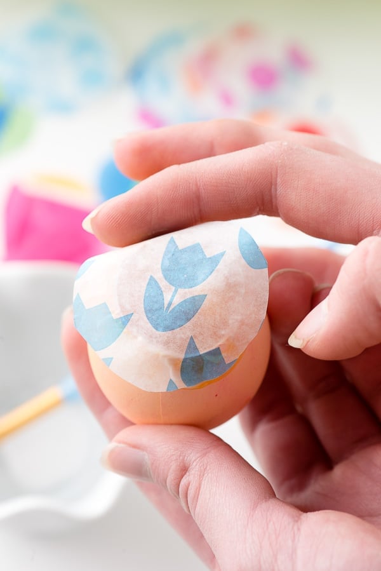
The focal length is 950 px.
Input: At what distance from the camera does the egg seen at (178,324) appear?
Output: 0.210 meters
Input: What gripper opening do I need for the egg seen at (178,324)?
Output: 0.047 meters
